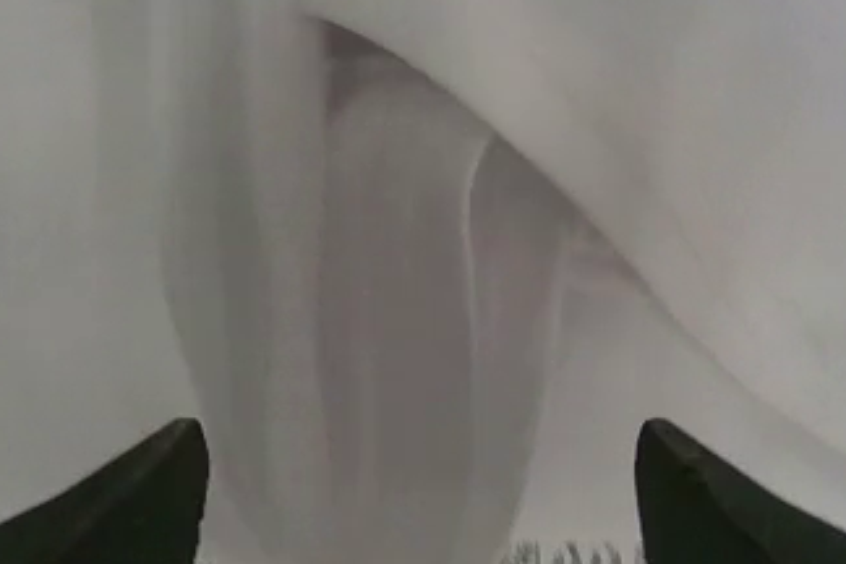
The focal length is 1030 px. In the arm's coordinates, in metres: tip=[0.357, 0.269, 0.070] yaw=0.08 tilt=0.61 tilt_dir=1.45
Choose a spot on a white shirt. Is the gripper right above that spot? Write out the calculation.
White shirt: at (361, 403)
Spot straight below the gripper: (389, 356)
Gap right in the picture ≈ -0.006 m
Gap up in the picture ≈ -0.009 m
Picture right, in the arm's axes = (cos(yaw), sin(yaw)) = (cos(0.08), sin(0.08)) = (0.997, 0.080)
Picture up, in the arm's axes = (-sin(yaw), cos(yaw)) = (-0.080, 0.997)
Move = gap right × picture right + gap up × picture up = -0.006 × (0.997, 0.080) + (-0.009) × (-0.080, 0.997) = (-0.005, -0.009) m
Goal = tip + move = (0.357, 0.269) + (-0.005, -0.009) = (0.352, 0.260) m
Distance to move = √((-0.005)² + (-0.009)²) = 0.010 m
Lined up (within 0.02 m)? 0.010 < 0.02, so yes
